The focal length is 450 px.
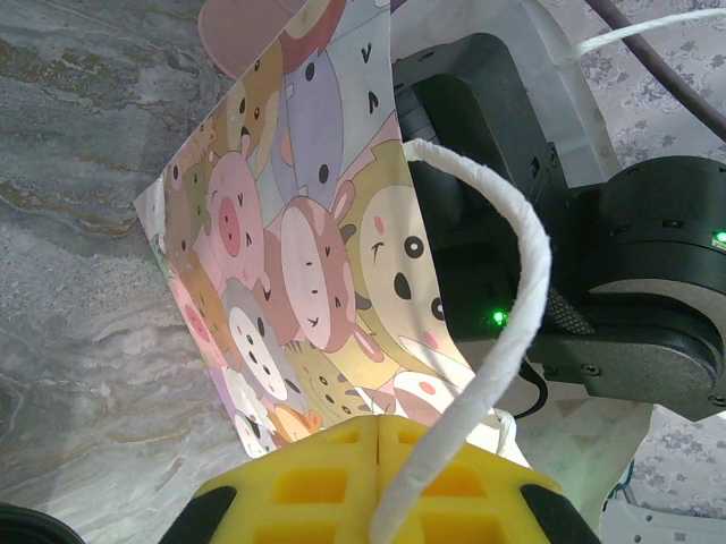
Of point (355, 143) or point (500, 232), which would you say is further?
point (500, 232)

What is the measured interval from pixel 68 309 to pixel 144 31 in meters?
0.232

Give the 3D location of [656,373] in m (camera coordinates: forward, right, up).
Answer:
(0.135, 0.088, -0.031)

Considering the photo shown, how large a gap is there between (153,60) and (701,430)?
2.521 ft

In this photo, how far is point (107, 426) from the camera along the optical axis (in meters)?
0.283

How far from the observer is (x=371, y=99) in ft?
0.377

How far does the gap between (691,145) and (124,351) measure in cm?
59.6

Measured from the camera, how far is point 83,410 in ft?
0.908

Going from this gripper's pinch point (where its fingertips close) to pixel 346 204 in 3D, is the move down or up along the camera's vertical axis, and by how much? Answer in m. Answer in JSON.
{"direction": "up", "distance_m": 0.055}

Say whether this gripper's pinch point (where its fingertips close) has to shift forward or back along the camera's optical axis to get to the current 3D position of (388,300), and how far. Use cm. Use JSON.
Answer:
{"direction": "forward", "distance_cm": 3.7}

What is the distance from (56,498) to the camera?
259 mm

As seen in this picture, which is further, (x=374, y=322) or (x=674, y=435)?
(x=674, y=435)

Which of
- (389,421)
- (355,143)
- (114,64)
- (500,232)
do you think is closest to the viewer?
(389,421)

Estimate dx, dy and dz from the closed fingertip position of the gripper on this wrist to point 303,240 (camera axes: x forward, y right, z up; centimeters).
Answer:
(6.4, -2.4, 4.6)

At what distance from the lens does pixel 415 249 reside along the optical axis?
11.5 centimetres

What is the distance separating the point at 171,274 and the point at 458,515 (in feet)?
0.926

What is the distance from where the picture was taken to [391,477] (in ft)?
0.212

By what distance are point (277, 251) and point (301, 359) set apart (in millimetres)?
48

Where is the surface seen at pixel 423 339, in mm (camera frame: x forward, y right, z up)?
(124, 15, -19)

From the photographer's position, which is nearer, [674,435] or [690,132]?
[690,132]

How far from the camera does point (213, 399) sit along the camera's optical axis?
0.329 metres

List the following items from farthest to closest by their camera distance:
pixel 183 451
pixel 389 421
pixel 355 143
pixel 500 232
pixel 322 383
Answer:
1. pixel 183 451
2. pixel 322 383
3. pixel 500 232
4. pixel 355 143
5. pixel 389 421

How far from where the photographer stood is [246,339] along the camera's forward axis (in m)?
0.233

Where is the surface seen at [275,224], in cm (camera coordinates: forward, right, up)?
(17.1, -3.6, 1.8)

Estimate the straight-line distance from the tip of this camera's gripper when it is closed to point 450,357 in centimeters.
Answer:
3.6

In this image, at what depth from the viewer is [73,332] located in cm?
28.2

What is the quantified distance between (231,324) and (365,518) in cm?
20.0
